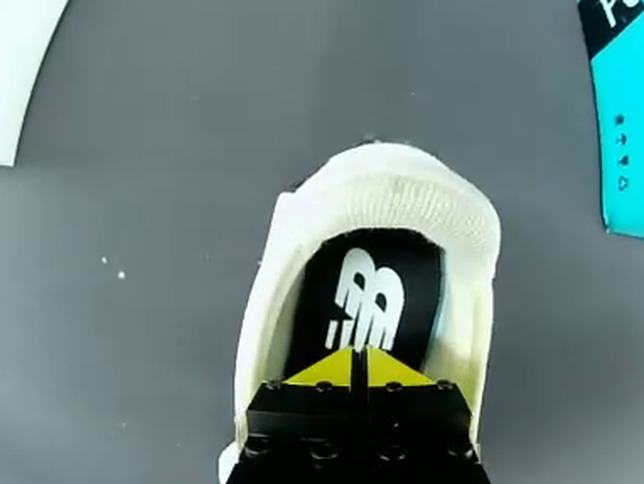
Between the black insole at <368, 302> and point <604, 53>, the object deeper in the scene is point <604, 53>.
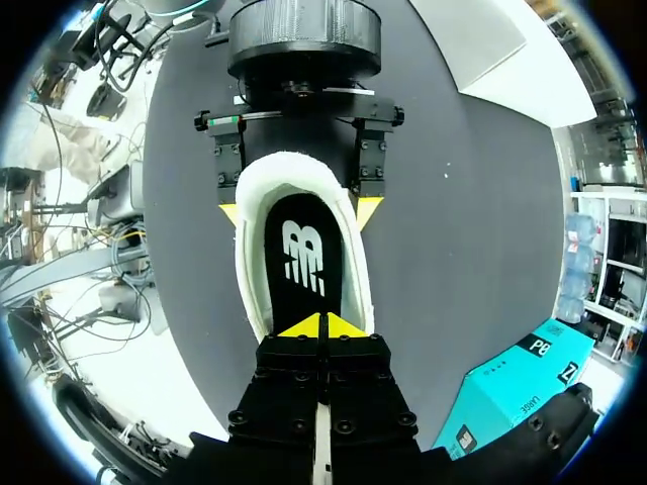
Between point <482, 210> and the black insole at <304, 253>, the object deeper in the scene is point <482, 210>.
